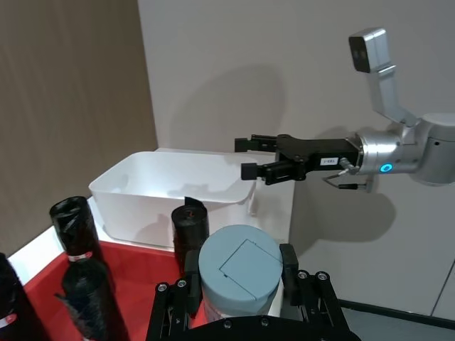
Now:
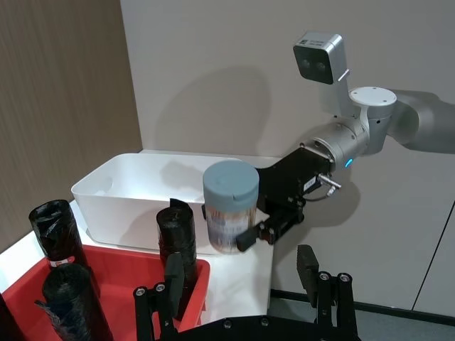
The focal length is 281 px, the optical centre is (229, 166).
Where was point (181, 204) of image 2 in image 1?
[196, 203]
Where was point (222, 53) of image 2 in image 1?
[238, 52]
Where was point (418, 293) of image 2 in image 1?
[437, 301]
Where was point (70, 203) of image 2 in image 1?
[88, 200]
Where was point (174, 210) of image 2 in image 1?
[189, 208]
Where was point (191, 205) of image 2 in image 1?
[205, 204]
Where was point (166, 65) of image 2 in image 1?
[182, 64]
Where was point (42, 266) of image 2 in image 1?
[61, 261]
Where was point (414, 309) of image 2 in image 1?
[433, 315]
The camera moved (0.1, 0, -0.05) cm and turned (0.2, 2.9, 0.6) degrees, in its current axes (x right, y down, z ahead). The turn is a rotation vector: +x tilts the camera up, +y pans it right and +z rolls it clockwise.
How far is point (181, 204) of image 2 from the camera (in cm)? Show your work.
Same point in image 1: (196, 203)
Lens distortion: small
With the camera's turn undone = (196, 203) rotated by (-0.2, -2.9, -0.6) degrees = (182, 205)
Disparity in x = 182 - 181 = 1 px, too small to triangulate
Depth ≈ 35.4 cm
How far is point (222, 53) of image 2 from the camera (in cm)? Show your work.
Same point in image 1: (238, 52)
Lens distortion: small
With the camera's turn undone = (238, 52) rotated by (-0.2, -2.9, -0.6) degrees = (223, 53)
Disparity in x = 223 - 222 = 1 px, too small to triangulate
Depth ≈ 83.3 cm
